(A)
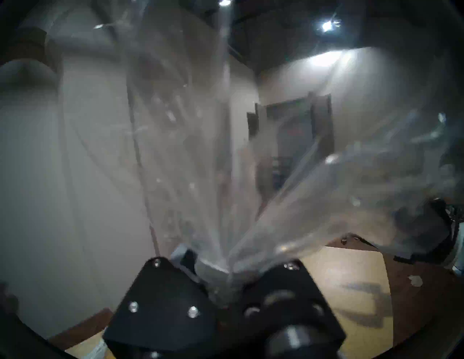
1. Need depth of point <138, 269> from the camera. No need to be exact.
The camera sees point <138, 269> at a depth of 135 cm.
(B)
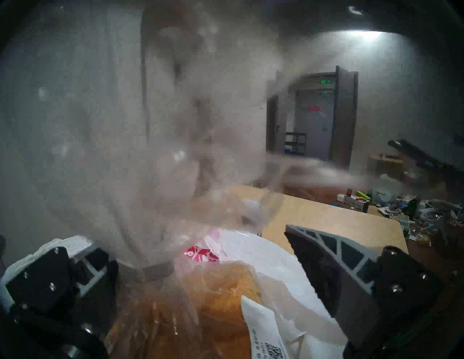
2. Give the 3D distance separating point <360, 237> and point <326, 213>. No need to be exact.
The actual distance between point <360, 237> and point <326, 213> is close to 13 cm.
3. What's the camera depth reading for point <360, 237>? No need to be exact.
From the lens, point <360, 237> is about 39 cm away.
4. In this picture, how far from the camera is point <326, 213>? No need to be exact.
Seen from the camera, point <326, 213> lies at a depth of 51 cm.
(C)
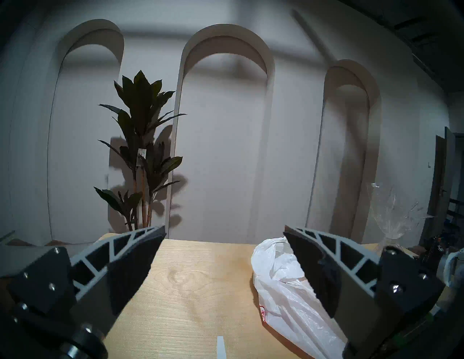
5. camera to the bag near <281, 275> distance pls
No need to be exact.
The bag near <281, 275> has a depth from the camera of 41 cm.
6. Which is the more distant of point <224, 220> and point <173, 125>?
Comparing point <173, 125> and point <224, 220>, the more distant object is point <224, 220>.
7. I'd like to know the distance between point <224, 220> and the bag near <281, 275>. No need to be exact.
The segment joining point <224, 220> and the bag near <281, 275> has a length of 136 cm.
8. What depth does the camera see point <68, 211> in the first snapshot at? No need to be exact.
Point <68, 211> in the first snapshot appears at a camera distance of 108 cm.
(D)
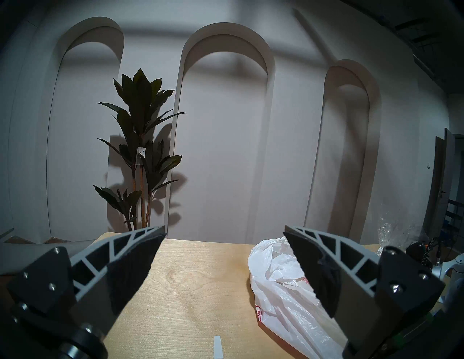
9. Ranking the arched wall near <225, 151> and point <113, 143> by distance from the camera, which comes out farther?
Looking at the arched wall near <225, 151> and point <113, 143>, the one further back is the arched wall near <225, 151>.
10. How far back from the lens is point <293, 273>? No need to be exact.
In camera coordinates, point <293, 273> has a depth of 44 cm.
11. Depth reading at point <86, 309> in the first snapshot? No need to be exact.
Along the camera's viewing axis, point <86, 309> in the first snapshot is 108 cm out.
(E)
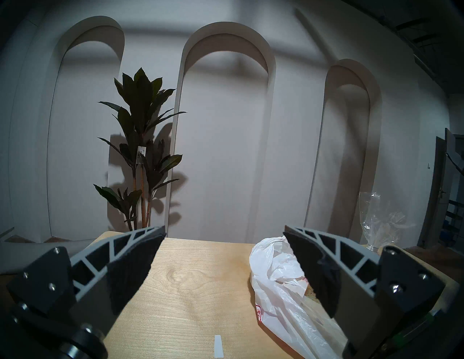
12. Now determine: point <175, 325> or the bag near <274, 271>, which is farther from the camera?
Ranking point <175, 325> and the bag near <274, 271> by depth, the farther comes out as the bag near <274, 271>.
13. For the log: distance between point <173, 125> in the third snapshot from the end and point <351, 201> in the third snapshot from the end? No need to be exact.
The actual distance between point <173, 125> in the third snapshot from the end and point <351, 201> in the third snapshot from the end is close to 206 cm.
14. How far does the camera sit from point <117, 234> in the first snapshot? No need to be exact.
The distance from the camera to point <117, 234> in the first snapshot is 123 cm.
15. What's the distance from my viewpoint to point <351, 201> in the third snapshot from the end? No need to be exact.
Point <351, 201> in the third snapshot from the end sits 191 cm from the camera.
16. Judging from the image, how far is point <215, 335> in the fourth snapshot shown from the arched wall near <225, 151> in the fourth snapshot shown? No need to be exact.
The segment joining point <215, 335> in the fourth snapshot shown and the arched wall near <225, 151> in the fourth snapshot shown has a length of 150 cm.
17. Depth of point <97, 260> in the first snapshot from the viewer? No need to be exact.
In camera coordinates, point <97, 260> in the first snapshot has a depth of 110 cm.
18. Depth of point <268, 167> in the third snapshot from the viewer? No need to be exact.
Point <268, 167> in the third snapshot is at a depth of 154 cm.
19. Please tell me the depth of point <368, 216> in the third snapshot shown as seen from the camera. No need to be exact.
The z-distance from the camera to point <368, 216> in the third snapshot shown is 173 cm.
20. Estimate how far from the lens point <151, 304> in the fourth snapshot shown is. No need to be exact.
The photo places point <151, 304> in the fourth snapshot shown at a depth of 31 cm.
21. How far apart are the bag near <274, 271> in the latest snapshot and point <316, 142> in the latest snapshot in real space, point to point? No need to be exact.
The distance from the bag near <274, 271> in the latest snapshot to point <316, 142> in the latest snapshot is 145 cm.
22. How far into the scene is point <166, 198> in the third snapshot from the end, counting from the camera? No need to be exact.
The distance from the camera to point <166, 198> in the third snapshot from the end is 148 cm.
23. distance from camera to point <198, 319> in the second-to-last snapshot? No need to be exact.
Point <198, 319> in the second-to-last snapshot sits 29 cm from the camera.
